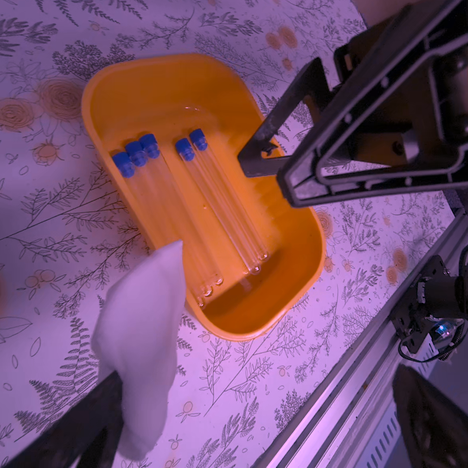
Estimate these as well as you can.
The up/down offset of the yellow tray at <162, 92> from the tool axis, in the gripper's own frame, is 8 cm up.
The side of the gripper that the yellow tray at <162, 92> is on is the left.
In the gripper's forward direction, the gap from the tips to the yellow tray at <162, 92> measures 24 cm.
